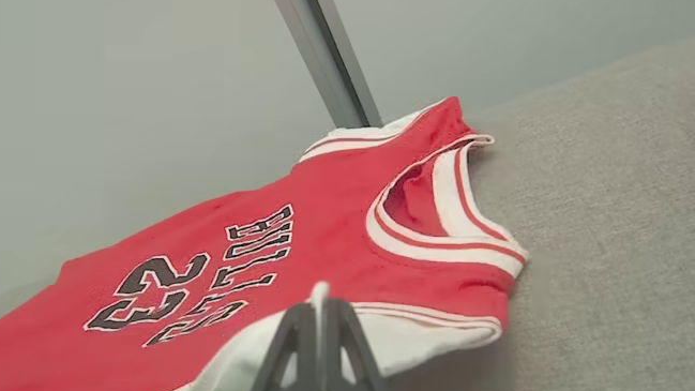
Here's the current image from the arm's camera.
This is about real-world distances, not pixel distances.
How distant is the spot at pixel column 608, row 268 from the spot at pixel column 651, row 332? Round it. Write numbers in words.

four centimetres

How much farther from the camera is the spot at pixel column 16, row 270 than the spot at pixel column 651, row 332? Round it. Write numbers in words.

seventy-nine centimetres

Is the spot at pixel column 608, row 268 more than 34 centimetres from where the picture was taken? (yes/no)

no

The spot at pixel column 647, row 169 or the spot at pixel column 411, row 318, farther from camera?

the spot at pixel column 647, row 169

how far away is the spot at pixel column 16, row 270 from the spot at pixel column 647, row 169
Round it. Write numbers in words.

one hundred nine centimetres

